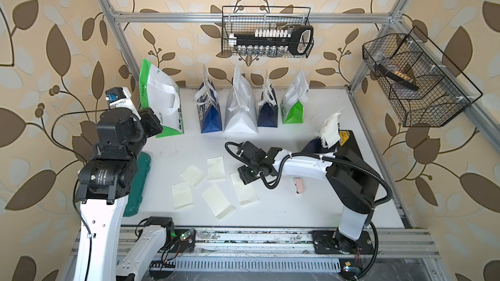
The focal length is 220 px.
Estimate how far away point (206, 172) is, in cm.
91.6
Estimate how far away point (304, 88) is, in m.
0.893
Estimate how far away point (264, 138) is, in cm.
101.9
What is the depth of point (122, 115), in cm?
41.5
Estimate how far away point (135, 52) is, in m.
1.104
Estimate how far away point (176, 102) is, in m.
0.737
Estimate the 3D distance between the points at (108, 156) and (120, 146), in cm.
4.2
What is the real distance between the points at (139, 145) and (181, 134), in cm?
35.9
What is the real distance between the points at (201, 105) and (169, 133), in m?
0.230
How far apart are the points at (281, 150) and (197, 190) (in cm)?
41.4
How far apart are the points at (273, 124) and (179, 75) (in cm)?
57.6
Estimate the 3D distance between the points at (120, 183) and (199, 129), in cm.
65.7
